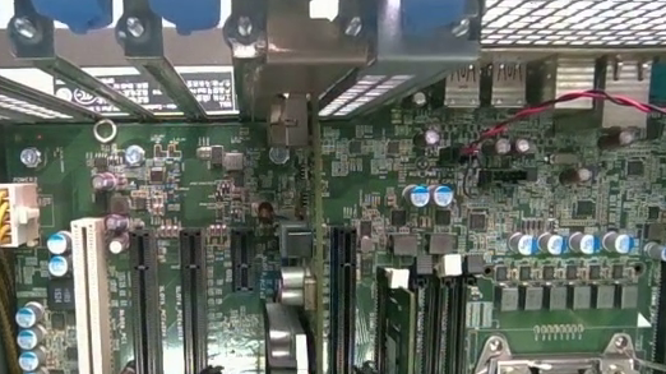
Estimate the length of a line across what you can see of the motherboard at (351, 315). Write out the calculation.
Real size ≈ 26.4 cm
Opposite edges: (41, 333), (659, 298)
Size in pixels = √((659 − 41)² + (333 − 298)²) = 619 px
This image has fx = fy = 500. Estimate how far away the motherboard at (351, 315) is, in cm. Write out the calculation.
Depth = focal length × real size / size in pixels = 500 × 26.4 / 619 = 21.3 cm
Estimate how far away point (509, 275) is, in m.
0.212
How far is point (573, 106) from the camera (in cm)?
17.7
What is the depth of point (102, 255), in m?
0.199
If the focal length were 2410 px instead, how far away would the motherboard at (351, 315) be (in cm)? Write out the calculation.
Depth = focal length × real size / size in pixels = 2410 × 26.4 / 619 = 102.8 cm
